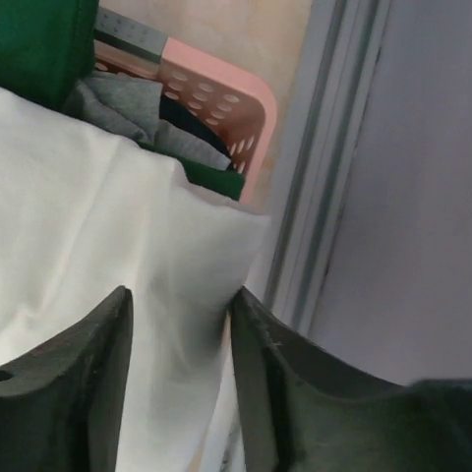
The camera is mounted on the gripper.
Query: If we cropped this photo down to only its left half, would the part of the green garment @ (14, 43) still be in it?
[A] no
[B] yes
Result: B
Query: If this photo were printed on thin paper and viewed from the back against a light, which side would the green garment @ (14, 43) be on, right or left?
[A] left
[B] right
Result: B
